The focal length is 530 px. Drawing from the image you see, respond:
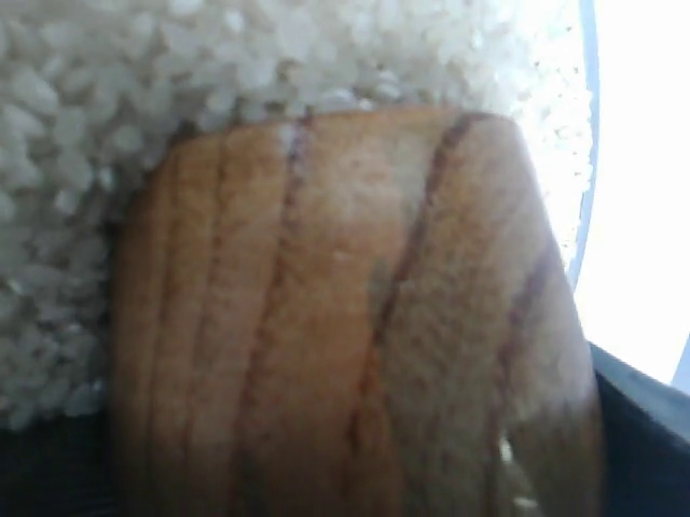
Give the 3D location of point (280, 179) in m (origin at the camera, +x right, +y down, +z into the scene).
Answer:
(-0.008, -0.007, 0.068)

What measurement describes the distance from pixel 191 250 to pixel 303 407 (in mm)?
24

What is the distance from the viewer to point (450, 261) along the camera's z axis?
7.0 centimetres

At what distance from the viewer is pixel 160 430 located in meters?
0.067

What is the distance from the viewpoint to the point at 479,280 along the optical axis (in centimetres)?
7.0

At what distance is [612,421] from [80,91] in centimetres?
8.8

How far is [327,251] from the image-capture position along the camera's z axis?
0.067 meters

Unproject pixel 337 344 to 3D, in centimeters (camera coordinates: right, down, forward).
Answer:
(-0.1, 1.3, 6.5)

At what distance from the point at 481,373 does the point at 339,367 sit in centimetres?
1.8

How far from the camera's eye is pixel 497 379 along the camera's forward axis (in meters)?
0.068

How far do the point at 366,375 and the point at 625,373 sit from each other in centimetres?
4.5

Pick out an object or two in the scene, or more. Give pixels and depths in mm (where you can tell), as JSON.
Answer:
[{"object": "wooden cup", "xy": [345, 323], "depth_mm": 66}, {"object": "rice", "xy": [65, 162]}]

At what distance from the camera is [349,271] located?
67mm

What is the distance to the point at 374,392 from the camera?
6.5cm

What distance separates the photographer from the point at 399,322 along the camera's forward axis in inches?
2.62
